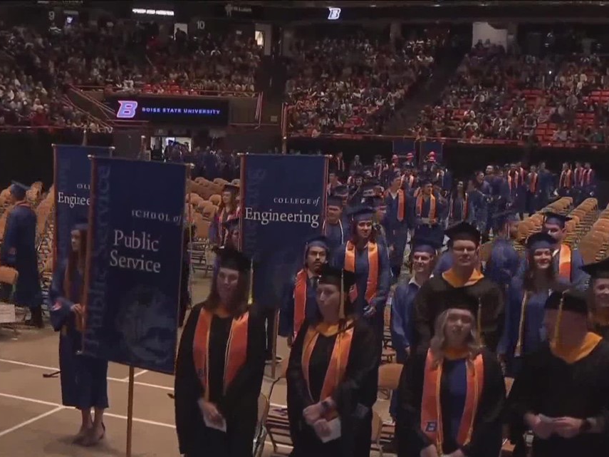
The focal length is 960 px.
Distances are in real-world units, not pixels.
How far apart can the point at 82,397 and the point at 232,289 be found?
2.65m

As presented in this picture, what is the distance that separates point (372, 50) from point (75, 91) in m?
15.1

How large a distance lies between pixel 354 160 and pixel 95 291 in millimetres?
24726

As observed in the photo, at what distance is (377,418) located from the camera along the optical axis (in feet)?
20.8

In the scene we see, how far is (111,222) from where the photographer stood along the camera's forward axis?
6.15 m

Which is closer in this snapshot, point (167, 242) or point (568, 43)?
point (167, 242)

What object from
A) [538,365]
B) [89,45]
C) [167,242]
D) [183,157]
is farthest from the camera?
[89,45]

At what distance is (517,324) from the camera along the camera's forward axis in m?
7.34

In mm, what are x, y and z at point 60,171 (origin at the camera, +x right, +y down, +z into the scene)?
(-2289, -534, 9027)

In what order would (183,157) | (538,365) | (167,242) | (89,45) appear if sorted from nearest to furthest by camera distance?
(538,365), (167,242), (183,157), (89,45)

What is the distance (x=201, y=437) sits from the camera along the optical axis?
17.6 ft

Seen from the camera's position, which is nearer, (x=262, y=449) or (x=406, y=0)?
(x=262, y=449)

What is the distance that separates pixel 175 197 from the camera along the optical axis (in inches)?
232

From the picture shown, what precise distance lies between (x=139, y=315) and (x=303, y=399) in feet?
4.89

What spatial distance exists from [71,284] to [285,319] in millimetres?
1997

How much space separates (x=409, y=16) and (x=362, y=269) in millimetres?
33179

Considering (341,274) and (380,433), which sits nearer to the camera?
(341,274)

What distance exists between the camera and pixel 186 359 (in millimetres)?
5344

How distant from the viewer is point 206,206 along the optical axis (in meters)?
18.0

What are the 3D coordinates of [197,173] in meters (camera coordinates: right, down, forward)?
(-3.31, -1.70, 29.77)

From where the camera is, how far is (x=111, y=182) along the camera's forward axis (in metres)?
6.12

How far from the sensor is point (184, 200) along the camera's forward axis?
5.87 m

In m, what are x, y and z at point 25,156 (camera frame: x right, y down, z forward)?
(-7.11, -1.84, 24.61)
